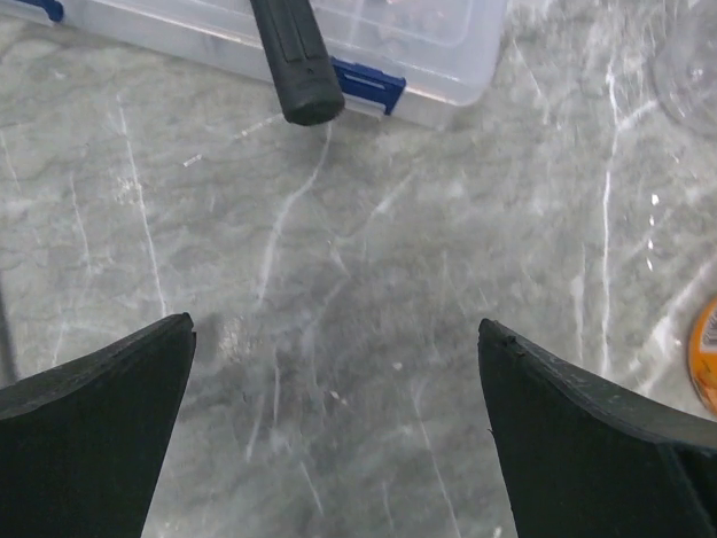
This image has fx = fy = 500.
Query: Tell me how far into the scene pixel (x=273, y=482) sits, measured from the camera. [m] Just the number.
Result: 0.180
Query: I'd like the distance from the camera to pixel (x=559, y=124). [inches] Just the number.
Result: 8.5
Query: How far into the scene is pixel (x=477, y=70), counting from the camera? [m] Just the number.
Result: 0.168
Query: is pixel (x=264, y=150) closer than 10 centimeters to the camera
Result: No.
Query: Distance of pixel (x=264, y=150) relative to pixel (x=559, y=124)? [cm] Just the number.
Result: 12.7
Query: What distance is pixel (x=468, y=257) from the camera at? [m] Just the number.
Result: 0.202
